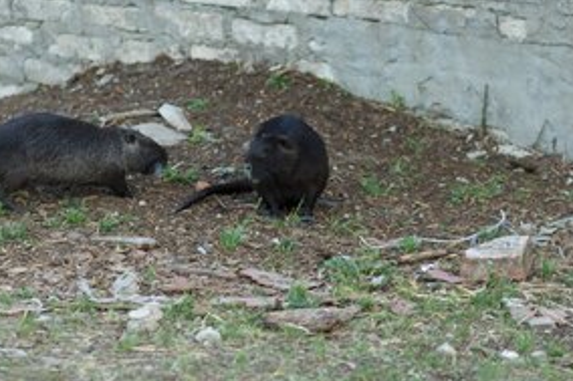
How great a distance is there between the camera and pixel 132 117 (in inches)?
684

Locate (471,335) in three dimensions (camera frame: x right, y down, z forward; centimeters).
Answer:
(74, 58, 1220)

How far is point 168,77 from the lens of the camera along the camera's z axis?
18.2 metres

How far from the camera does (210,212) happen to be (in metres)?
15.3

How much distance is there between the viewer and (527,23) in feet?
53.3

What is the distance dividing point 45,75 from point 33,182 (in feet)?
12.8

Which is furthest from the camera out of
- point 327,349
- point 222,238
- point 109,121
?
point 109,121

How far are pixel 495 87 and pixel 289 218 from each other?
2.08 meters

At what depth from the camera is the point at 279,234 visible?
1467cm

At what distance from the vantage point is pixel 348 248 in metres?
14.4

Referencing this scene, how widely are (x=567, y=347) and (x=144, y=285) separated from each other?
7.23 feet

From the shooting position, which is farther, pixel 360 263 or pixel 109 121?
pixel 109 121

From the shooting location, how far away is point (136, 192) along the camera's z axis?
15.8 metres

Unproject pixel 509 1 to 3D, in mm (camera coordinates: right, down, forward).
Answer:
(1194, -1016, 16282)

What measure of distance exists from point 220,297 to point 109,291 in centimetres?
53

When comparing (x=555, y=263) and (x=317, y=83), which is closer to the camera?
(x=555, y=263)

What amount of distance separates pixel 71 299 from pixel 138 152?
9.08 ft

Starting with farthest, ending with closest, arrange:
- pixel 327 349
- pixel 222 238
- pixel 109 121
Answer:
pixel 109 121
pixel 222 238
pixel 327 349

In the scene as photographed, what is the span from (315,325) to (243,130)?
4.71 metres

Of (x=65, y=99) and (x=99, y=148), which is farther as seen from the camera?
(x=65, y=99)

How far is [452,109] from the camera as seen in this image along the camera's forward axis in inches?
667

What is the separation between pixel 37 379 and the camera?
11257mm

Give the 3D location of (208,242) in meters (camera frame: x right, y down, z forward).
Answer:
(-0.37, 0.25, 14.49)
